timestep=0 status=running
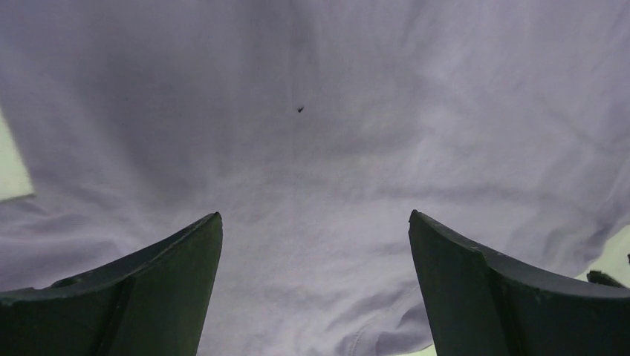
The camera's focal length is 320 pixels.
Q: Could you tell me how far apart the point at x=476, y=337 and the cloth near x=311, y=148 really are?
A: 117 mm
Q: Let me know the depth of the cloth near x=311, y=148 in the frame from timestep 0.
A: 175 mm
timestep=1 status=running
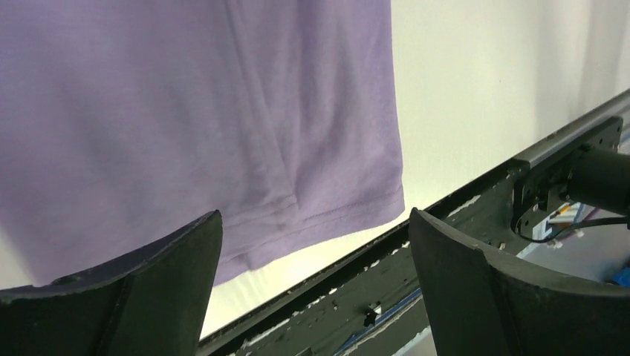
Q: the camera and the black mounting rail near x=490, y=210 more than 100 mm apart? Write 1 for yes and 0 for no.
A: 1
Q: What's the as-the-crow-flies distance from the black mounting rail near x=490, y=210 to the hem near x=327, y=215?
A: 199 mm
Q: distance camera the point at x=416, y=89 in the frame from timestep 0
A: 184 mm
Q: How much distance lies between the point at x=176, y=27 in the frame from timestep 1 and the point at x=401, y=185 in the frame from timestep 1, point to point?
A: 178 mm
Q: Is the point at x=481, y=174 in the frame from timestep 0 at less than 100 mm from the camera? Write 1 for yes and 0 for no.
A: 0
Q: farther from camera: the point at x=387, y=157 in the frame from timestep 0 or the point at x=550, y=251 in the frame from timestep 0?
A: The point at x=550, y=251 in the frame from timestep 0
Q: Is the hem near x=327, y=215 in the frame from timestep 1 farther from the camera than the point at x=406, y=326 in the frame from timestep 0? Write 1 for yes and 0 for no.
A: 0
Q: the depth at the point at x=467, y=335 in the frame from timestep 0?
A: 91 mm
